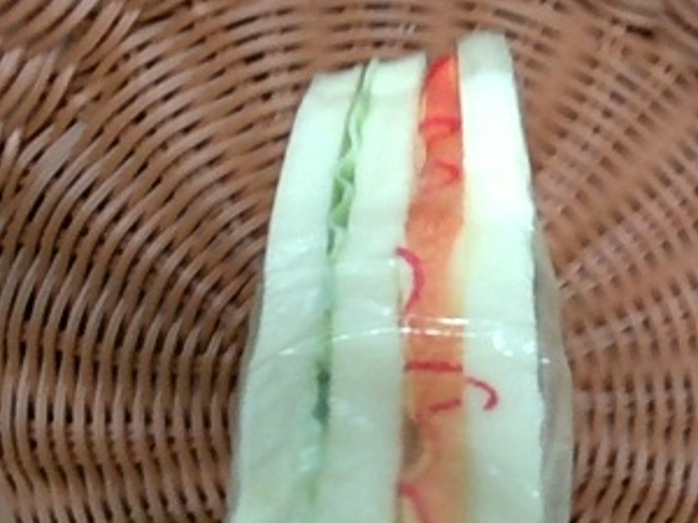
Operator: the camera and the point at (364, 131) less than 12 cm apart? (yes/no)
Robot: no
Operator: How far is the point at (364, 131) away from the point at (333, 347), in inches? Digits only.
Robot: 1.8
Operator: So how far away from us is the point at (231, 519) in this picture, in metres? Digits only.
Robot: 0.140
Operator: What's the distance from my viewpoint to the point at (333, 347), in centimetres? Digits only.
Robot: 14.7
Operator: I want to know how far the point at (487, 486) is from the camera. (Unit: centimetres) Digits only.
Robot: 13.3
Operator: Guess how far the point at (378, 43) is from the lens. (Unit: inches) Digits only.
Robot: 8.5
